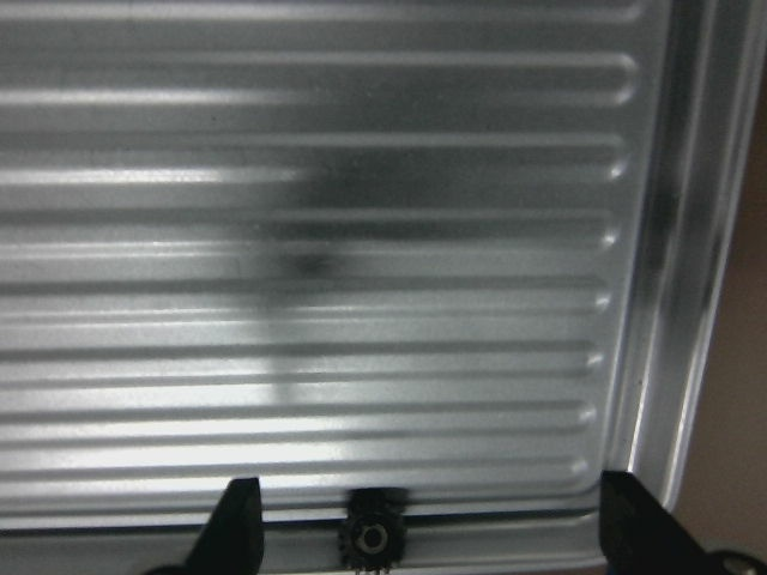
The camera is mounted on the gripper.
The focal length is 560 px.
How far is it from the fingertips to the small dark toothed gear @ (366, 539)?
3 centimetres
